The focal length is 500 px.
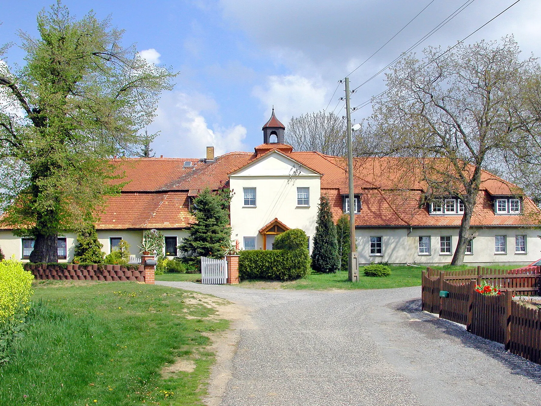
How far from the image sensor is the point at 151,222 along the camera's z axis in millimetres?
32779

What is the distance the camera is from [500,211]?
3502 centimetres

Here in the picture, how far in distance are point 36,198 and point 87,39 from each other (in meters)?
7.68

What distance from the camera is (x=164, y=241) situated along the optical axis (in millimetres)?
32254

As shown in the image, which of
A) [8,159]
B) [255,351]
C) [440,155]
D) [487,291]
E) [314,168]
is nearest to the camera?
[255,351]

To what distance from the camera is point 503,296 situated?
10.4m

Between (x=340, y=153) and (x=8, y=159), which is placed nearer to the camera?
(x=8, y=159)

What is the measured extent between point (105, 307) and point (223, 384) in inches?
265

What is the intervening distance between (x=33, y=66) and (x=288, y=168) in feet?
52.1

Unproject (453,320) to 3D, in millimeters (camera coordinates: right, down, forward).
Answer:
(4834, 3110, 13165)

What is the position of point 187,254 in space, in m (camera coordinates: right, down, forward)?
(-5.21, 3.22, 31.59)

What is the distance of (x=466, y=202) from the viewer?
30210 mm

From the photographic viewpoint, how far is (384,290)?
72.3 feet

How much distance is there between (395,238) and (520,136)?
9.98 m

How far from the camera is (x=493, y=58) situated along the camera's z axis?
28623mm

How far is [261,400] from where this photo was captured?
711cm

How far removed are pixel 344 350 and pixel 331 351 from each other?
27cm

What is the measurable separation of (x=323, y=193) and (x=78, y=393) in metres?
28.2

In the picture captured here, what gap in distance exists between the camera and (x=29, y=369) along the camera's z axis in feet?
24.4

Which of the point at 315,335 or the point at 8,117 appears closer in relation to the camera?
the point at 315,335

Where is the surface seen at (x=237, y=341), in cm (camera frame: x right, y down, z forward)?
(-73, 306, 1110)

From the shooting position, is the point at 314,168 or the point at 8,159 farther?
the point at 314,168

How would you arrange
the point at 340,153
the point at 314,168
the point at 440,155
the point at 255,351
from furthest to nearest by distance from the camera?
the point at 340,153, the point at 314,168, the point at 440,155, the point at 255,351
